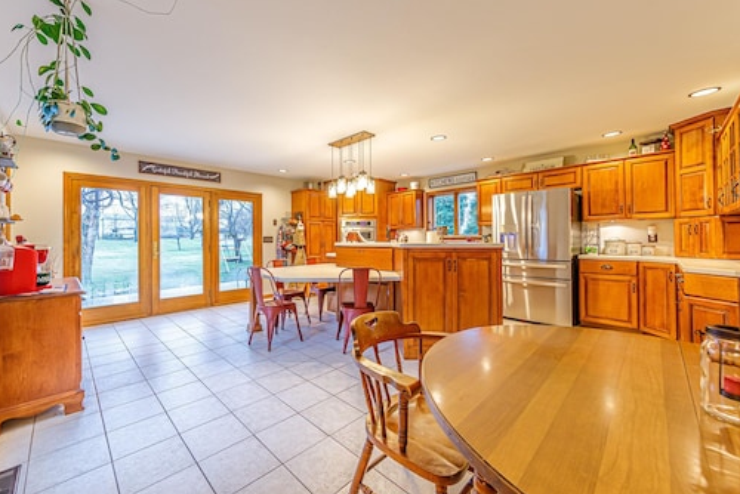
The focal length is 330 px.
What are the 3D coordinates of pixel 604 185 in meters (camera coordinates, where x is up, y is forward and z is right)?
(0.79, 4.35, 2.87)

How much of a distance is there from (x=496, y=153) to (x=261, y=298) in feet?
12.4

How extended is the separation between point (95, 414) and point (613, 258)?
17.3ft

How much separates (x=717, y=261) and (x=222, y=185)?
621 centimetres

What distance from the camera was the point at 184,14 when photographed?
1.60 metres

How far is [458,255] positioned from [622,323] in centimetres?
237

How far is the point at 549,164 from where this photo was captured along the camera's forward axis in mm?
4767

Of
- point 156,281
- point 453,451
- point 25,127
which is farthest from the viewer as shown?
point 156,281

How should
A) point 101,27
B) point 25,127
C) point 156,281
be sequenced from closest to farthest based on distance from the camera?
1. point 101,27
2. point 25,127
3. point 156,281

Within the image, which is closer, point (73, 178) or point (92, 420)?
point (92, 420)

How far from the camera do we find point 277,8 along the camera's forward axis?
161 cm

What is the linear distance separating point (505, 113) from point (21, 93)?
434 centimetres

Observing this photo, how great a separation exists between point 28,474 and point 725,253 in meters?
5.61

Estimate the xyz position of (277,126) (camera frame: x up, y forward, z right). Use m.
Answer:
(1.30, 3.33, -1.02)

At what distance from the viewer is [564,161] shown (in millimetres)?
4750

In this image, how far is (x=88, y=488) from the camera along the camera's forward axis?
1.50 m

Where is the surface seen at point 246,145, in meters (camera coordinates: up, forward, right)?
(1.33, 4.01, -1.64)

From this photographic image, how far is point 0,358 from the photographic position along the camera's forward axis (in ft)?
5.93

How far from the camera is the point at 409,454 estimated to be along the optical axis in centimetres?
123

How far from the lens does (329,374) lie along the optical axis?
2.85m

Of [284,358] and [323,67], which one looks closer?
[323,67]

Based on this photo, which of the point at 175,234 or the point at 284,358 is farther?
the point at 175,234

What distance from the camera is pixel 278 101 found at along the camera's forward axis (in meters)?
2.73
